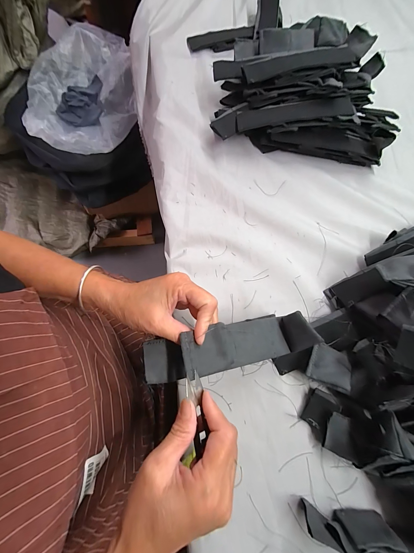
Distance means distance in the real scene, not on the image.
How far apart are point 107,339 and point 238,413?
20.3cm

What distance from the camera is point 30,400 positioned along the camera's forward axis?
0.181m

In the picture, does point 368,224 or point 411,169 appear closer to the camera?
point 368,224

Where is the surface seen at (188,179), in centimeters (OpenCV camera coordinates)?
(-3.2, -16.4, 40.1)

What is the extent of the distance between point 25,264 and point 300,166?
43.7 centimetres

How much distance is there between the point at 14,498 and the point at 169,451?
10.6cm

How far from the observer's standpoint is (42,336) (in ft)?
0.672

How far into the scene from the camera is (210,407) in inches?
8.23

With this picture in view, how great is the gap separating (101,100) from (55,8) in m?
1.258

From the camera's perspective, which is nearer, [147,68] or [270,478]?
[270,478]

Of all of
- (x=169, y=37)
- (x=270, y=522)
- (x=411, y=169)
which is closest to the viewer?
(x=270, y=522)

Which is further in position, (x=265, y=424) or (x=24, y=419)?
(x=265, y=424)

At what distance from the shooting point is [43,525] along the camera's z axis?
167mm

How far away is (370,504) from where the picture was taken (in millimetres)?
282

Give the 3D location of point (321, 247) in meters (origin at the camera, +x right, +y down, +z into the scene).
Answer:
(0.180, -0.045, 0.372)

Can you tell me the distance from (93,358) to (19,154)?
1.290m

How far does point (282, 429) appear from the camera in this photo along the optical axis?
302 millimetres

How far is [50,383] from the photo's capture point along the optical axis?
0.642 ft

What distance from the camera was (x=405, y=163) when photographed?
0.429 meters

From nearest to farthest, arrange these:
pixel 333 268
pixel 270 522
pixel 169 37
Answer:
pixel 270 522, pixel 333 268, pixel 169 37

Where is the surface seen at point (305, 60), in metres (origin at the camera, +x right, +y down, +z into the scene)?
(0.160, -0.350, 0.385)

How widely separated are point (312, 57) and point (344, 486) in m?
0.615

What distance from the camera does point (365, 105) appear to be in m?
0.401
